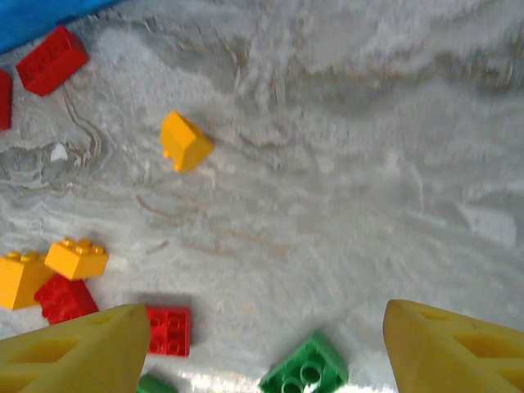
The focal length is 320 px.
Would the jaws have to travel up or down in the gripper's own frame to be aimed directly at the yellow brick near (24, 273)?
down
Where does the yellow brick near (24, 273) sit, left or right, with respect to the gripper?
left
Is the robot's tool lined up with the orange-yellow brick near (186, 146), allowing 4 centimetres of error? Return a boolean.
False
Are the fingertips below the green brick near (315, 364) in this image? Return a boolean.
False
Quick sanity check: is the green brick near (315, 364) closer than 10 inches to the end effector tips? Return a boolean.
True
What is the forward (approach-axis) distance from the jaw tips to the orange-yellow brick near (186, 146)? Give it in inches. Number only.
6.2
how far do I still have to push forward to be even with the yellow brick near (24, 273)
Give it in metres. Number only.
0.142
